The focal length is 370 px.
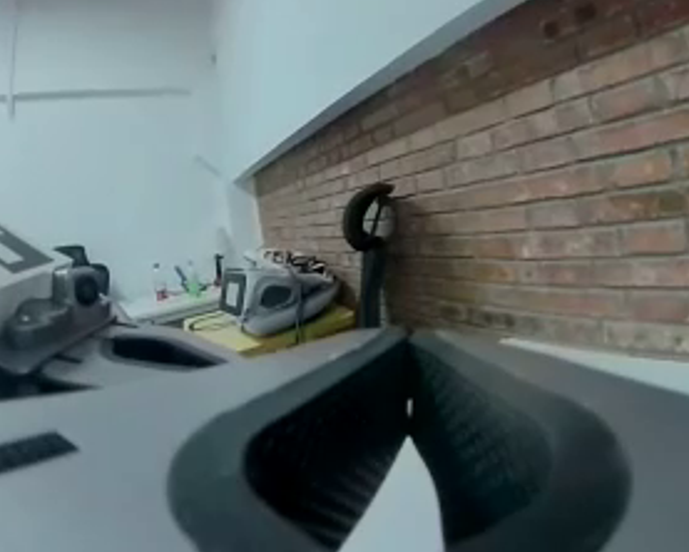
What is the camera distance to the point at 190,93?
2.386 m

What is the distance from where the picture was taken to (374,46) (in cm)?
77.5

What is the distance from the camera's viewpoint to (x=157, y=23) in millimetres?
2218

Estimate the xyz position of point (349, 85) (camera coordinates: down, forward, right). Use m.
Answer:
(-0.496, 0.913, -0.001)

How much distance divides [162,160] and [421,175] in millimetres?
2042

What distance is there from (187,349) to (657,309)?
674 mm

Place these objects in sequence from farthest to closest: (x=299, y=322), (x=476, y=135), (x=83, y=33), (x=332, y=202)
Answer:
(x=83, y=33), (x=332, y=202), (x=299, y=322), (x=476, y=135)

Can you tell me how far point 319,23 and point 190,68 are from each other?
6.051 feet

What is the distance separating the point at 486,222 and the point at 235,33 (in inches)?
74.19

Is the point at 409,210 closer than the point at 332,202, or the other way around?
the point at 409,210

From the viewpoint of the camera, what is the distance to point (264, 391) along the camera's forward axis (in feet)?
0.301

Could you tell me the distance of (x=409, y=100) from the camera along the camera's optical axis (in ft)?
3.059

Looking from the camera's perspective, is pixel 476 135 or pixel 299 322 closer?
pixel 476 135

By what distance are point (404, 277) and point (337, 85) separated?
616 millimetres

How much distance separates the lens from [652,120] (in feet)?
1.384

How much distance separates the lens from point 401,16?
26.01 inches

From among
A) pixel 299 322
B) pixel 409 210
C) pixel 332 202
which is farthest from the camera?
pixel 332 202

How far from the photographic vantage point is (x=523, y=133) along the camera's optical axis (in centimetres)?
64.9

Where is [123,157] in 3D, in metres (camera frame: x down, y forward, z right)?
(-0.667, 2.272, -1.456)

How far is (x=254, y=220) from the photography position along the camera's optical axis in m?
2.607

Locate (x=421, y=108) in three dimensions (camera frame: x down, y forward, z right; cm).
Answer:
(-43.3, 89.7, 19.4)

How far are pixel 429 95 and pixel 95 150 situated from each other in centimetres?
227.6
